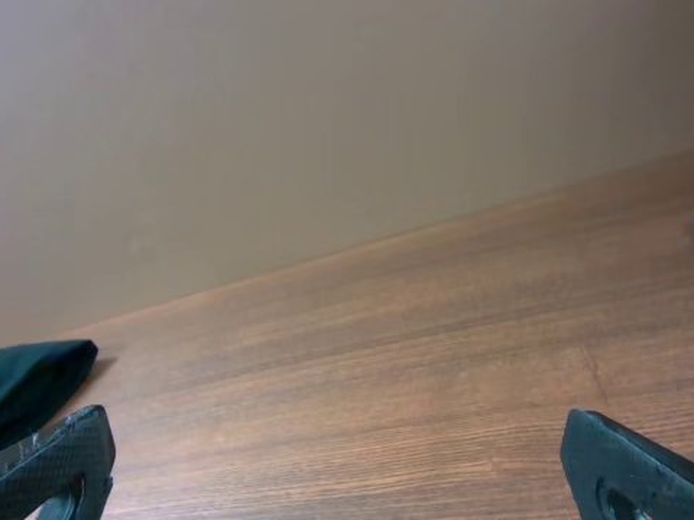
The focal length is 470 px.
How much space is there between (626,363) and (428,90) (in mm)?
359

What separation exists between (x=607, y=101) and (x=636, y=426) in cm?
39.1

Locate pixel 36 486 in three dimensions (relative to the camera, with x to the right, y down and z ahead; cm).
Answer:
(-4.7, 3.5, 7.1)

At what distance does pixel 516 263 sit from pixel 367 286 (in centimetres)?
16.5

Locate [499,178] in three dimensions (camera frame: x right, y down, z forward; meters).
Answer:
(0.189, -0.101, 0.580)

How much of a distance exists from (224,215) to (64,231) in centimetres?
25.5

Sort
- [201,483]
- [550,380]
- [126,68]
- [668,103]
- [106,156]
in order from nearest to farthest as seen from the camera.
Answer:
[550,380], [201,483], [668,103], [126,68], [106,156]

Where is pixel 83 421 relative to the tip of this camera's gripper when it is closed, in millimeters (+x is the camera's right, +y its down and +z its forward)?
(-48, -6, -11)

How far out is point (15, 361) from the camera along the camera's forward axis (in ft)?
1.851

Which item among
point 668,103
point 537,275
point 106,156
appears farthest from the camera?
point 106,156

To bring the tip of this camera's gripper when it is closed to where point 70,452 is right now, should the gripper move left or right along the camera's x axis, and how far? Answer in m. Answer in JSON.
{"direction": "left", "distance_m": 0.047}

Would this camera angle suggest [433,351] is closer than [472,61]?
Yes

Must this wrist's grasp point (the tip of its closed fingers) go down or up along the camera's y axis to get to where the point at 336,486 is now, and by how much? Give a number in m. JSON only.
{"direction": "down", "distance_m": 0.118}

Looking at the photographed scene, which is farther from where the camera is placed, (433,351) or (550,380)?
(433,351)

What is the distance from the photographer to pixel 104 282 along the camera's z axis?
28.81 inches

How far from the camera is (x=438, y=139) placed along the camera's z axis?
0.564 metres

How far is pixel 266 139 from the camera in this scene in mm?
588

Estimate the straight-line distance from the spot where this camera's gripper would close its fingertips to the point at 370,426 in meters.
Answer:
0.273

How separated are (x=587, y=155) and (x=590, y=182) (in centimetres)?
3.3

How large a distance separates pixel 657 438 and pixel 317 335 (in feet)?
1.003

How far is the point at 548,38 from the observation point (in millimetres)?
497

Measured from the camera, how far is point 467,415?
0.328 meters

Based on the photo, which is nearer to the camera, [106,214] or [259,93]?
[259,93]

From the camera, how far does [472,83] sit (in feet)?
1.733

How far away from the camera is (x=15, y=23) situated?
55.3 cm

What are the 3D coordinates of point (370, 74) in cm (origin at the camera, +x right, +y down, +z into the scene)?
(2.8, -21.3, 53.6)

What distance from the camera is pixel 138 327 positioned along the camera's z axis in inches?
26.99
